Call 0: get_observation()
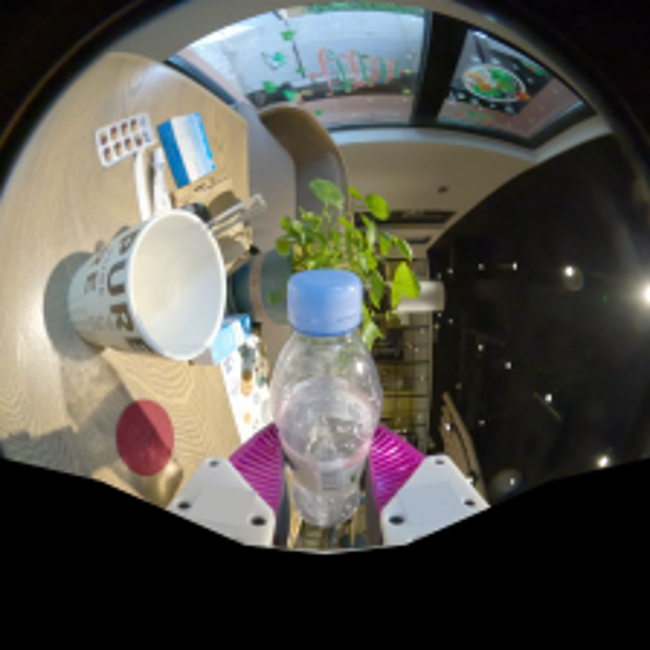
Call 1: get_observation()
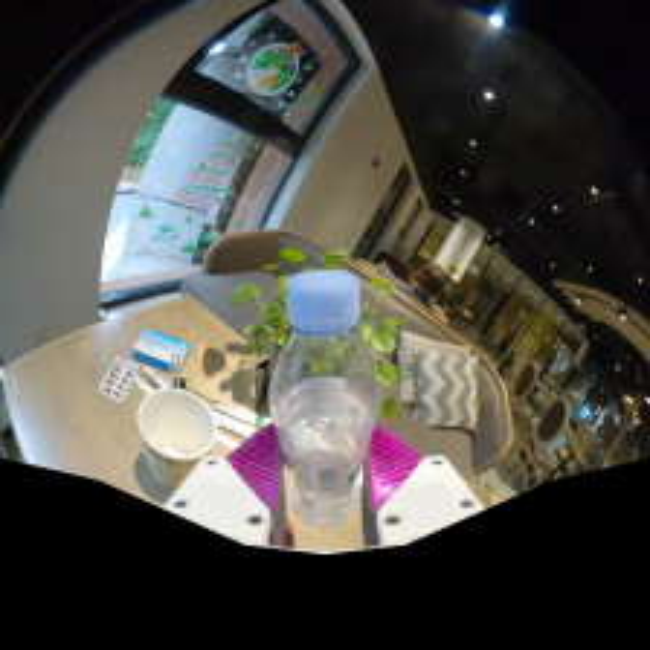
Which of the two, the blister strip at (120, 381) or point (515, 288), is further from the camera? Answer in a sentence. I'd go with point (515, 288).
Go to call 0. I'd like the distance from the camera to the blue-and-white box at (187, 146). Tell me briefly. Somewhere near 221 millimetres.
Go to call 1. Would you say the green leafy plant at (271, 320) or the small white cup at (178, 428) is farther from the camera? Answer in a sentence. The green leafy plant, it's more distant.
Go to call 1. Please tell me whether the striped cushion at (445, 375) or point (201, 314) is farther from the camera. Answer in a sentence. That's the striped cushion at (445, 375).
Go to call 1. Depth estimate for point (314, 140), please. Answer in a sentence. The depth is 1431 millimetres.
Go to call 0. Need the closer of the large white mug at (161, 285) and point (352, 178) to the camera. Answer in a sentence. The large white mug at (161, 285) sits closer.
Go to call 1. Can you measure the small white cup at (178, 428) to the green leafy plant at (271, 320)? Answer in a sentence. I'd say 245 millimetres.
